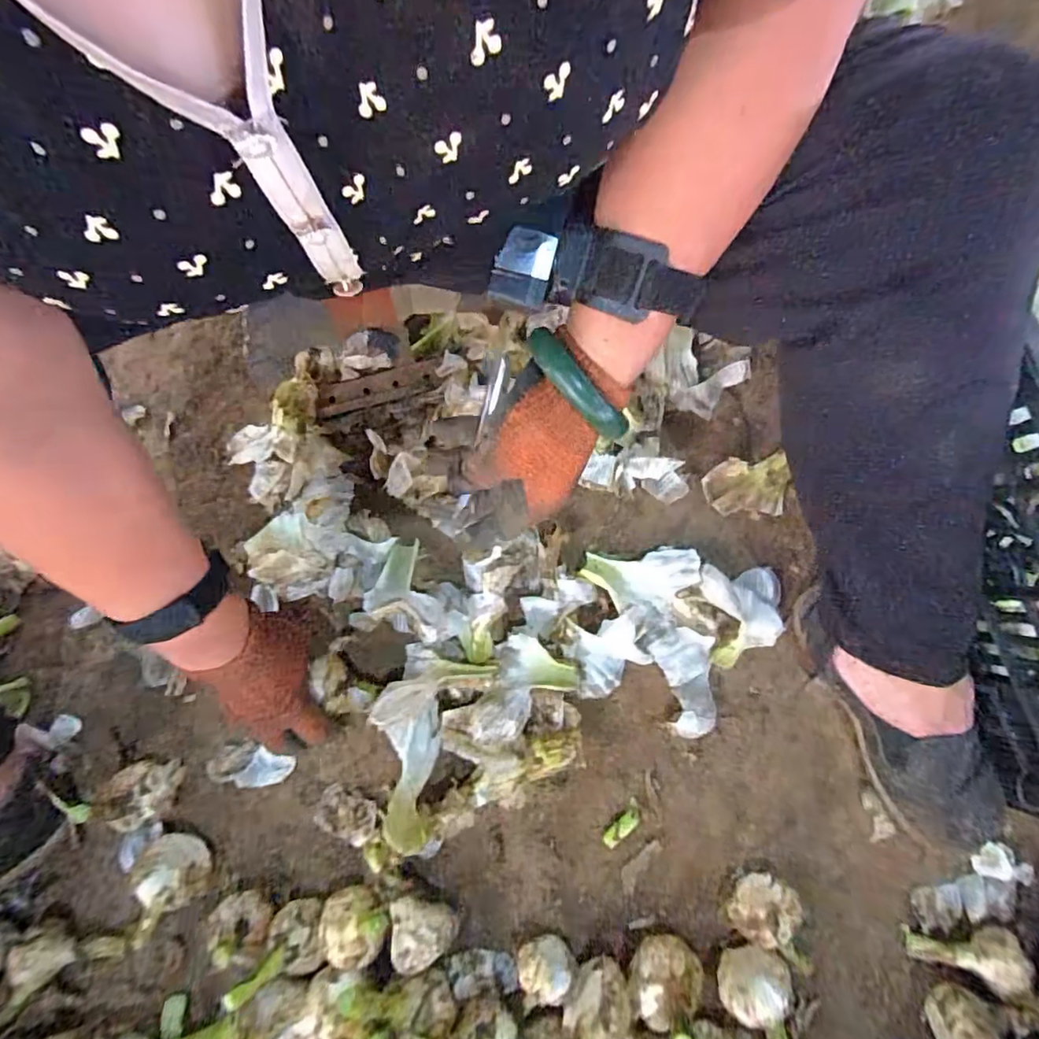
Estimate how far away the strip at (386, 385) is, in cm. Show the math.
Endpoints: (316, 405), (437, 373)
True span ~ 12.2 cm
Span in pixels = sqrt((437 - 316)**2 + (405 - 373)**2) = 125 px
Focal length ~ 560 px
Depth = focal length * true span / span in pixels = 560 * 12.2 / 125 = 54.7 cm
